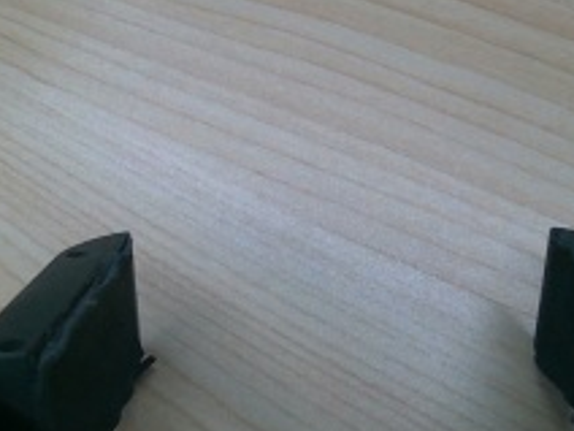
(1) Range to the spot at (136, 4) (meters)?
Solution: 0.151
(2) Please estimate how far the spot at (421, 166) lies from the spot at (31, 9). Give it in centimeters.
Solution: 10.5
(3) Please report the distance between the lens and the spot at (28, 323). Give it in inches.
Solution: 2.5
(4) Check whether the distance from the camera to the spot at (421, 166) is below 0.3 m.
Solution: Yep.
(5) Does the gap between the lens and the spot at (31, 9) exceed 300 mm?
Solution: Nope.
